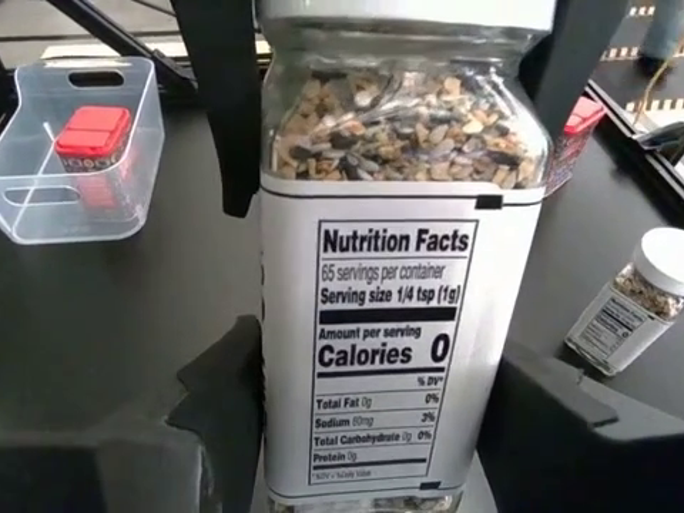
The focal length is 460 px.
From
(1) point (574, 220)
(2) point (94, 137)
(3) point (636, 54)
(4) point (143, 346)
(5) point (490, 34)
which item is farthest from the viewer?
(3) point (636, 54)

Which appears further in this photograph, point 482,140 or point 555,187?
point 555,187

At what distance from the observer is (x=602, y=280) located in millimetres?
413

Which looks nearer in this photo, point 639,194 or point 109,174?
point 109,174

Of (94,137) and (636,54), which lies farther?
(636,54)

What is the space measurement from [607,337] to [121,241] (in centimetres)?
40.4

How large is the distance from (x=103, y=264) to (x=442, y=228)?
398mm

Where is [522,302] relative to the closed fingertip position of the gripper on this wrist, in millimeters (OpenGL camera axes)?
(146, -20, -283)

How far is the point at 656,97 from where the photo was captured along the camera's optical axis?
8.086ft

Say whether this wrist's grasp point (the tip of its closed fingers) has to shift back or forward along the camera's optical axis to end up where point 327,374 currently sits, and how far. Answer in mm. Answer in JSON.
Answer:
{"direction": "back", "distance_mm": 32}

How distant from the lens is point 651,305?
29.2 centimetres

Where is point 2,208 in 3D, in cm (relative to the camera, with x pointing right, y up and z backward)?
(-28.9, 4.1, -37.2)

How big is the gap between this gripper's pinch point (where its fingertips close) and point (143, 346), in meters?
0.288

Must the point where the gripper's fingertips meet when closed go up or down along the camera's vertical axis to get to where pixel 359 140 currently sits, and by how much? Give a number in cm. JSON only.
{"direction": "up", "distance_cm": 3.5}

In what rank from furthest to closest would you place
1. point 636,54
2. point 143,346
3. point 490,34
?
point 636,54, point 143,346, point 490,34

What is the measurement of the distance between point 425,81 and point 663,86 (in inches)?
123.58

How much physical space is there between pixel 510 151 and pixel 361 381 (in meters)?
0.043

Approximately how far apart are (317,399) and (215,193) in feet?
1.355

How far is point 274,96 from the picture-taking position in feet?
0.223

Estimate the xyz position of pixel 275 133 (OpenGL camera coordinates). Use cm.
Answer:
(-1.0, 1.8, -6.6)

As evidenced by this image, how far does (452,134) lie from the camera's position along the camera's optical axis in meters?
0.064

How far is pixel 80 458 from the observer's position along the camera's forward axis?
0.127 ft

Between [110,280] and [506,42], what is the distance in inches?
15.49

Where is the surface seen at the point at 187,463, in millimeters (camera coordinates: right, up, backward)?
(-21, -28, -61)

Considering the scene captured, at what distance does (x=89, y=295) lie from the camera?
372 millimetres

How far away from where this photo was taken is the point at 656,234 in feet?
0.958

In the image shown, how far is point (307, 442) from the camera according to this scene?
0.275 ft
